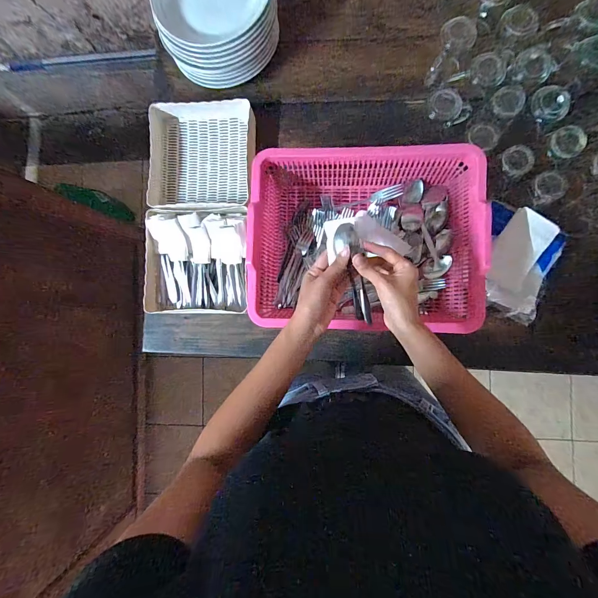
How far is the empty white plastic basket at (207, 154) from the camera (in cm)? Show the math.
Edges: (206, 101), (206, 209)
Real span ~ 22.7 cm
Apparent span = 209 - 101 = 108 px
Focal length ~ 320 px
Distance = focal length * real span / apparent span = 320 * 22.7 / 108 = 67.3 cm
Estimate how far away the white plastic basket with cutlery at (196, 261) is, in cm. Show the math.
Edges: (196, 211), (197, 311)
Real span ~ 20.2 cm
Apparent span = sqrt((197 - 196)**2 + (311 - 211)**2) = 100 px
Distance = focal length * real span / apparent span = 320 * 20.2 / 100 = 64.6 cm
